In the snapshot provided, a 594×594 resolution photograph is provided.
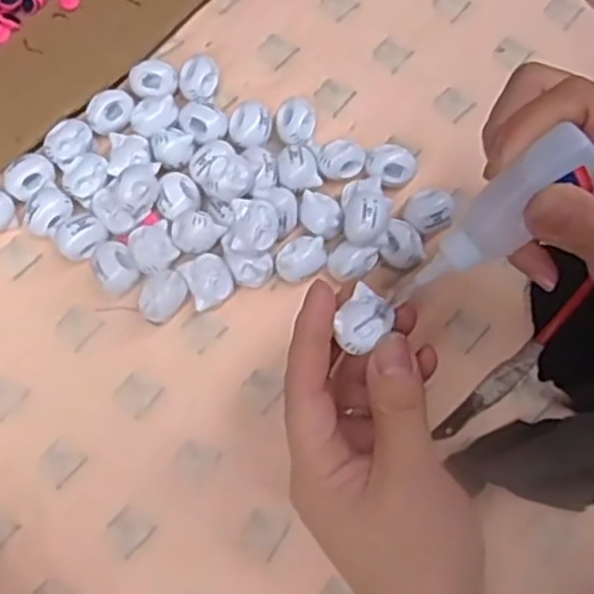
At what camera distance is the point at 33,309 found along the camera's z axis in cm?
37.6

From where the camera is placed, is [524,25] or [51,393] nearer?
[51,393]

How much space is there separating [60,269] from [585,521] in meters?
0.273

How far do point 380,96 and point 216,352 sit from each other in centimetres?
16.1

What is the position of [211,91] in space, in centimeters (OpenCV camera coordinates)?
(-4.4, -10.7, 39.1)

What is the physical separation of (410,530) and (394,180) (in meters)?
0.174

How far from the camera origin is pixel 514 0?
1.378 ft

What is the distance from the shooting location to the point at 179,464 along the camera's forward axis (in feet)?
1.178

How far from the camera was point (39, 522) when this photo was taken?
1.155 ft

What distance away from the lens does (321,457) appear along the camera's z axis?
0.288m

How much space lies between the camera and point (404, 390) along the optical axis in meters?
0.290

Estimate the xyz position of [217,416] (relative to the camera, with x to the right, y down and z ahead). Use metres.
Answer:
(-0.037, 0.055, 0.364)

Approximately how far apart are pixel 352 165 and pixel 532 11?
145 millimetres

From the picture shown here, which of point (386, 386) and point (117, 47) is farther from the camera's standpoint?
point (117, 47)

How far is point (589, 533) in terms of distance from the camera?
35.2 centimetres

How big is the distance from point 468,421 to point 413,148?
0.465 feet

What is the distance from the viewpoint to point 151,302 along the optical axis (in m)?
0.367

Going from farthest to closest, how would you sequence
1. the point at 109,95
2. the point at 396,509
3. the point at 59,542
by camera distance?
the point at 109,95
the point at 59,542
the point at 396,509

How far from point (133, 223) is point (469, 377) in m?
0.178

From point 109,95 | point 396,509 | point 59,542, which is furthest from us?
point 109,95

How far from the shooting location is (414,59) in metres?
0.412

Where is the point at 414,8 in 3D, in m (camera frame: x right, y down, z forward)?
(0.066, -0.162, 0.421)

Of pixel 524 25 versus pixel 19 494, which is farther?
pixel 524 25
